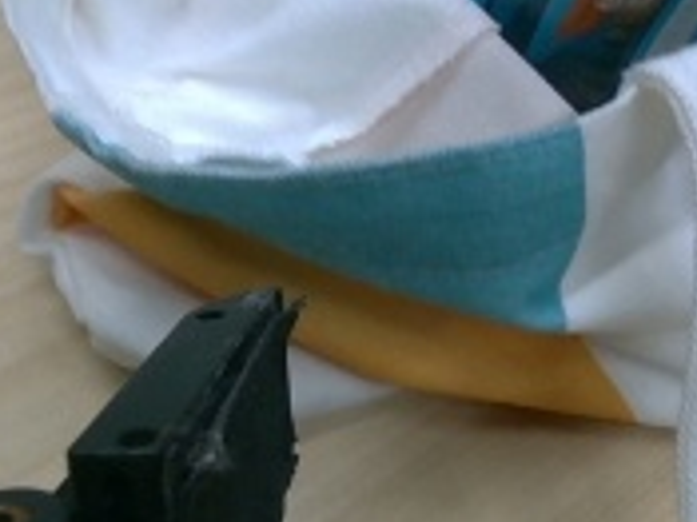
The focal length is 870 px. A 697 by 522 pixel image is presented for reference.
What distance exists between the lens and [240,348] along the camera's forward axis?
0.09 metres

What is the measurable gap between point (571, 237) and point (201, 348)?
0.260 feet

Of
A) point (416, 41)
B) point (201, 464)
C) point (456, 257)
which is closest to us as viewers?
point (201, 464)

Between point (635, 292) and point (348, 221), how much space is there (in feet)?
0.18

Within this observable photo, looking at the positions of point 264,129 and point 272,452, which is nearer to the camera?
point 272,452

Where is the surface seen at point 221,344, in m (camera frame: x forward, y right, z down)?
(0.088, -0.012, 0.008)

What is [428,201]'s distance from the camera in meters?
0.14

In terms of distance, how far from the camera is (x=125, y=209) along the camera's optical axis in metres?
0.18

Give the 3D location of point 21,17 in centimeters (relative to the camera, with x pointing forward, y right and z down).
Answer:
(18.6, -6.5, -4.9)

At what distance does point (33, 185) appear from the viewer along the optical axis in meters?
0.20

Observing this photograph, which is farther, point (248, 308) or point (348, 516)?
point (348, 516)

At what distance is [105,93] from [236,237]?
5.0cm

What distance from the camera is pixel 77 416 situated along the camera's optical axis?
0.18 meters

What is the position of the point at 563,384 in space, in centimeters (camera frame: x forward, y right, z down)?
(17.8, 4.6, 2.6)

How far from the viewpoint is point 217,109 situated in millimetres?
207

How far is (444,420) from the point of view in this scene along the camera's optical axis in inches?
7.51

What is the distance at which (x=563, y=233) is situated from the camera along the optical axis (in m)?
0.14

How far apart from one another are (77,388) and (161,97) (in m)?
0.07

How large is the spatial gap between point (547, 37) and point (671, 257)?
0.218 ft

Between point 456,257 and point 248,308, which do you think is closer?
point 248,308

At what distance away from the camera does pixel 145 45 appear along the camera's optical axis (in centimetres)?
22.0

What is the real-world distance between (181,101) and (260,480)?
0.14 meters

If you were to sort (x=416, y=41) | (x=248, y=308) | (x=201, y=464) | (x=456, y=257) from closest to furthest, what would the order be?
(x=201, y=464), (x=248, y=308), (x=456, y=257), (x=416, y=41)
